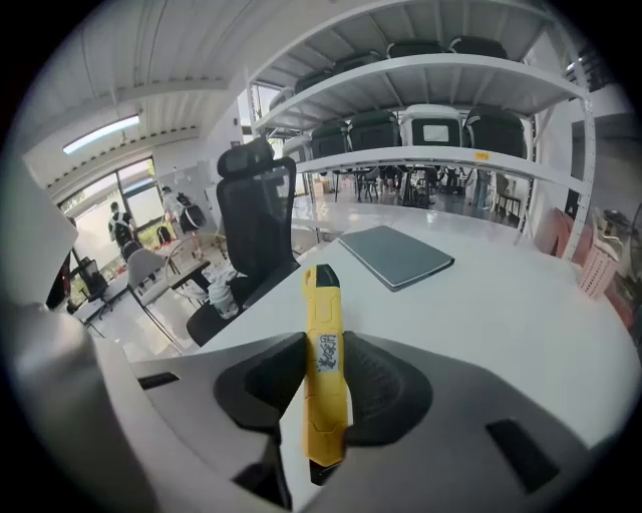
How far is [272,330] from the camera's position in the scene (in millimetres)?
191

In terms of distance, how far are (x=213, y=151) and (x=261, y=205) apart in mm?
4642

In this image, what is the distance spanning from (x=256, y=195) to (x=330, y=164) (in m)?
0.448

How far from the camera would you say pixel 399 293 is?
21.0cm

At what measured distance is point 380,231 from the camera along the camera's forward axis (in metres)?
0.384

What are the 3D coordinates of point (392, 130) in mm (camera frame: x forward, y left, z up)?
(633, -385, 697)

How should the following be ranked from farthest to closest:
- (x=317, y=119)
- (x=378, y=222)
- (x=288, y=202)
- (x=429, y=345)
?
(x=317, y=119) > (x=378, y=222) > (x=288, y=202) > (x=429, y=345)

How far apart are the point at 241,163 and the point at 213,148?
4496mm

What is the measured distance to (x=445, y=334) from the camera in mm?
142

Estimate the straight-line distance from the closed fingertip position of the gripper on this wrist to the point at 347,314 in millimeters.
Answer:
101

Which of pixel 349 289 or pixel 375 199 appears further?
pixel 375 199

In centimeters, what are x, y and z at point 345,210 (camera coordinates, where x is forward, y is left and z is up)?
(131.2, -21.6, 43.3)

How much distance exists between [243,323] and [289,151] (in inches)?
53.24

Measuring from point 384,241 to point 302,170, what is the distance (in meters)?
0.845

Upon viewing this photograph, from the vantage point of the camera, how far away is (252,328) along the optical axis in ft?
0.654

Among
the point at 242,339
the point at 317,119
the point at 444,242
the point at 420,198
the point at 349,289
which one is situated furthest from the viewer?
the point at 420,198

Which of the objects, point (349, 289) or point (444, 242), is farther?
point (444, 242)

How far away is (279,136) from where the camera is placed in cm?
475.4

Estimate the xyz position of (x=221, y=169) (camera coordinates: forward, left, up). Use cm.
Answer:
(68.3, 55.5, 49.8)

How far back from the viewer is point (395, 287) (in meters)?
0.213

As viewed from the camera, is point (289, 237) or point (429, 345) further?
point (289, 237)

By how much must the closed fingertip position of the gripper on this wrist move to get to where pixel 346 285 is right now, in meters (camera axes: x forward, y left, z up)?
(0.140, -0.048, 0.011)

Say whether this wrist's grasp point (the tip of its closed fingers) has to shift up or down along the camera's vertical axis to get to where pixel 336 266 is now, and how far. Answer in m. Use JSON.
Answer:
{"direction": "up", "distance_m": 0.040}

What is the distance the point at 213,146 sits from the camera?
3.170 metres

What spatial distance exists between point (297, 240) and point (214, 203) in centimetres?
268.1

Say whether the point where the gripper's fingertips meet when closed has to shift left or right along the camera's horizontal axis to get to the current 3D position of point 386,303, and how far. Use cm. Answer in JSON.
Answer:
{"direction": "right", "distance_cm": 9.9}

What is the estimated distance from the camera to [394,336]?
0.516 ft
